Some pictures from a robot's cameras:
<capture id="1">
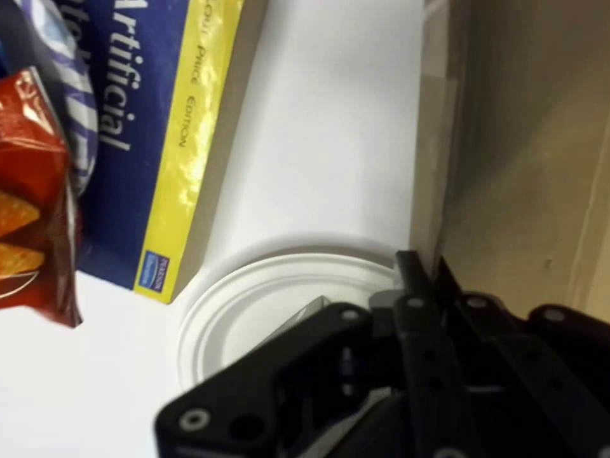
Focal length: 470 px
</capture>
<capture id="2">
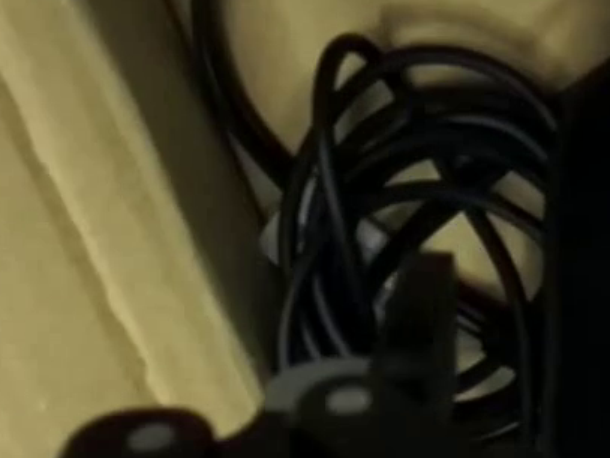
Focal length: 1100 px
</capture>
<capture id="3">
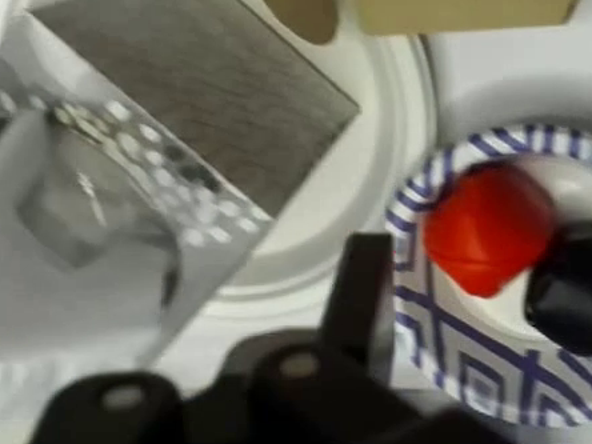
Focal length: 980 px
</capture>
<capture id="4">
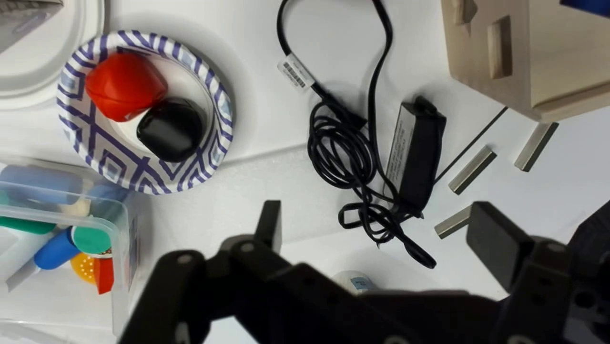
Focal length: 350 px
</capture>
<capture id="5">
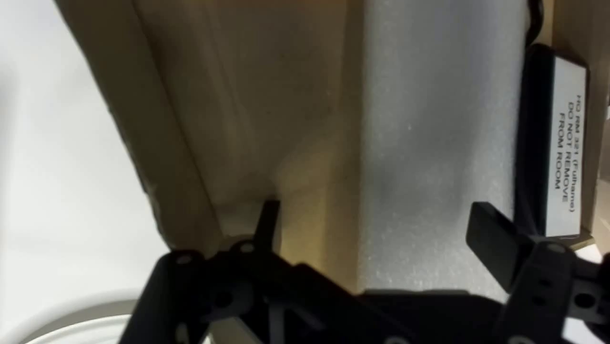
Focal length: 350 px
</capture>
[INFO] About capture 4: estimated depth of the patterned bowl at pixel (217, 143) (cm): 33
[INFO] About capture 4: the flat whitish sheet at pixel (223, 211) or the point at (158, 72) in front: point at (158, 72)
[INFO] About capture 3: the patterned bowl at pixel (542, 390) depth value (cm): 46
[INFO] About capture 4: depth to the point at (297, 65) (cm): 33
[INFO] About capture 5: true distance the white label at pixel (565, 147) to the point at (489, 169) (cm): 6
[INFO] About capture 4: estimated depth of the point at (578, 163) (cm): 40
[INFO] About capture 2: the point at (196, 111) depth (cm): 22
